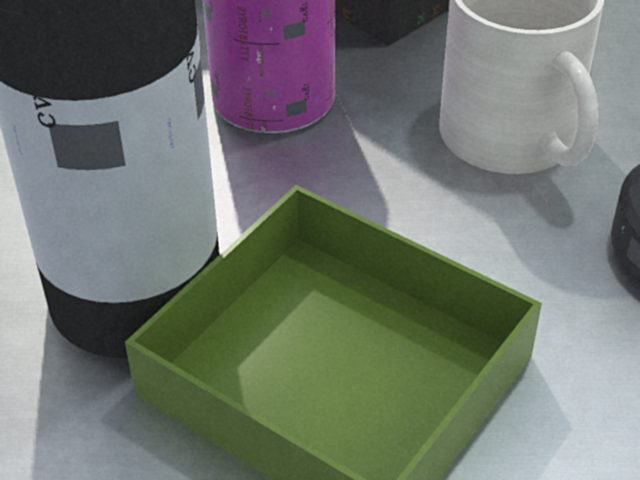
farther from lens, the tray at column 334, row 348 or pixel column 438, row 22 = pixel column 438, row 22
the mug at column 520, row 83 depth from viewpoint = 59.4 cm
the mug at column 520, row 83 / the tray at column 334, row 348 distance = 17.3 cm
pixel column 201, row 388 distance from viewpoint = 48.5 cm
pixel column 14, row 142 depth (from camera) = 46.9 cm
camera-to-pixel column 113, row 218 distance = 48.1 cm
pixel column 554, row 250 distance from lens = 59.5 cm
